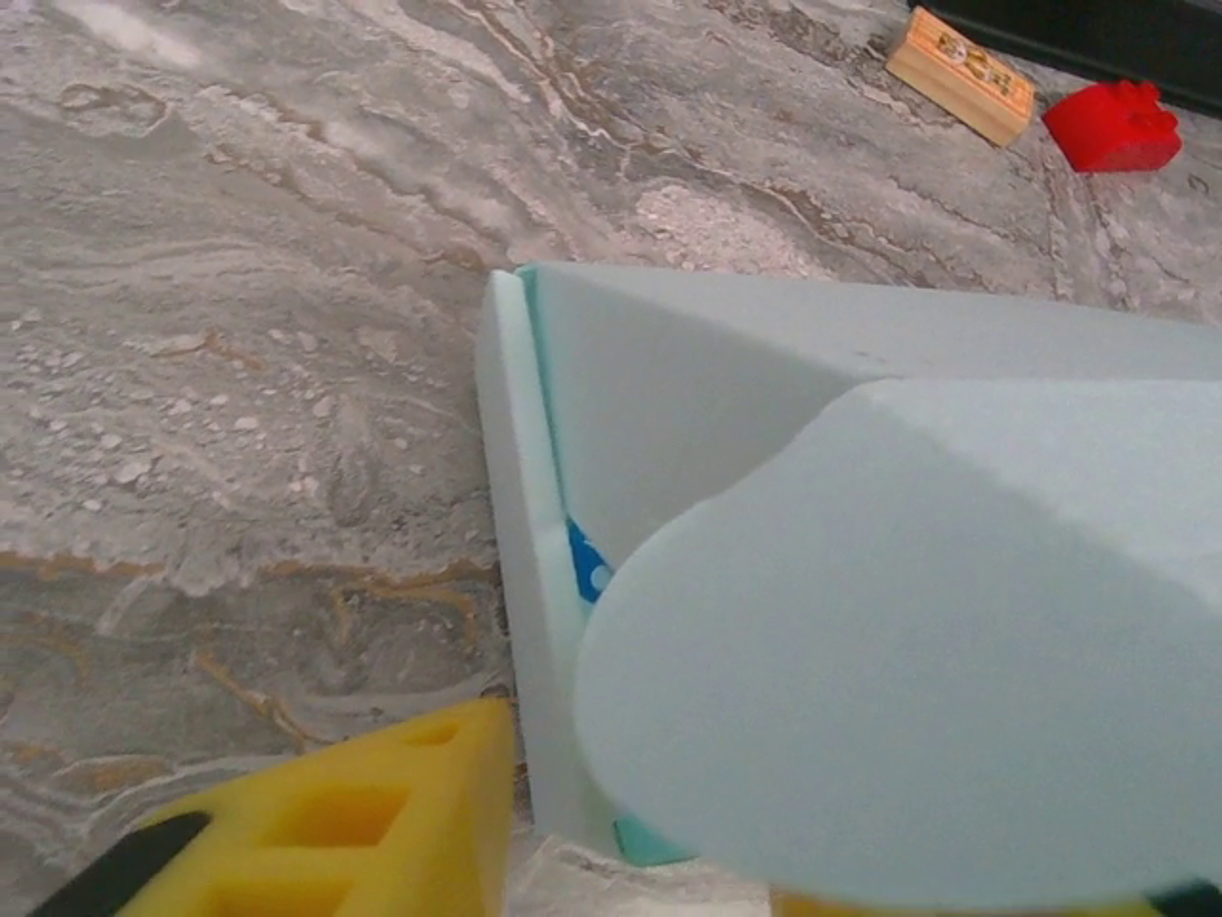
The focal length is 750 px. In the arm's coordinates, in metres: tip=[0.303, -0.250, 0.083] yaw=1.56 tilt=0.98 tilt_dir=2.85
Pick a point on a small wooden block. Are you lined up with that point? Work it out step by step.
Small wooden block: pixel (986, 94)
Spot straight below the gripper: (546, 768)
Error right in the image ≈ 0.167 m
Error up in the image ≈ 0.251 m
Image right, in the arm's axes = (cos(yaw), sin(yaw)) = (cos(1.56), sin(1.56)) = (0.011, 1.000)
Image up, in the arm's axes = (-sin(yaw), cos(yaw)) = (-1.000, 0.011)
Move = error right × image right + error up × image up = 0.167 × (0.011, 1.000) + 0.251 × (-1.000, 0.011) = (-0.249, 0.170) m
New position = tip + move = (0.303, -0.250) + (-0.249, 0.170) = (0.054, -0.080) m
Length of the move = √((-0.249)² + 0.170²) = 0.301 m
Lined up (within 0.02 m)? 0.301 ≥ 0.02, so no
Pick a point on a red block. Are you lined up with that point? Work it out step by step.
Red block: pixel (1110, 128)
Spot straight below the gripper: (546, 768)
Error right in the image ≈ 0.233 m
Error up in the image ≈ 0.256 m
Image right, in the arm's axes = (cos(yaw), sin(yaw)) = (cos(1.56), sin(1.56)) = (0.011, 1.000)
Image up, in the arm's axes = (-sin(yaw), cos(yaw)) = (-1.000, 0.011)
Move = error right × image right + error up × image up = 0.233 × (0.011, 1.000) + 0.256 × (-1.000, 0.011) = (-0.253, 0.236) m
New position = tip + move = (0.303, -0.250) + (-0.253, 0.236) = (0.050, -0.014) m
Length of the move = √((-0.253)² + 0.236²) = 0.346 m
Lined up (within 0.02 m)? 0.346 ≥ 0.02, so no
